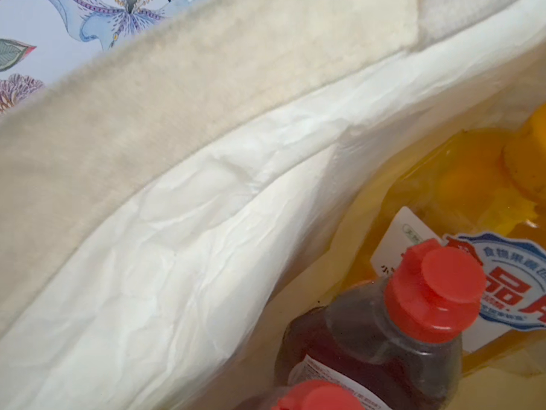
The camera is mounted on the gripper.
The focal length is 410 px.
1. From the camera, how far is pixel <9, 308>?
66 millimetres
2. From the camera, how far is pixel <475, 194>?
185 millimetres
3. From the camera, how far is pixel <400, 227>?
209 millimetres
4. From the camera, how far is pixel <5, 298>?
65 millimetres
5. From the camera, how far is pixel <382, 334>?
170 millimetres
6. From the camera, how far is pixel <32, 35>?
382 millimetres
